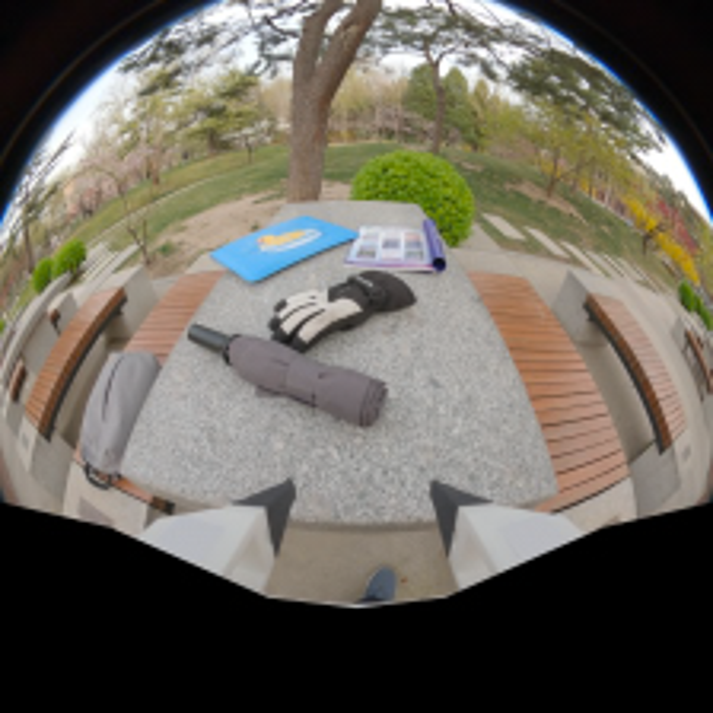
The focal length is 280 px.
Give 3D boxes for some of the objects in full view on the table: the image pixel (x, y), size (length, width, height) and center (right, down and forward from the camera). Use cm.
gray folded umbrella: [351, 396]; [32.4, 4.9, 5.7]; [-12.3, 1.1, 34.6] cm

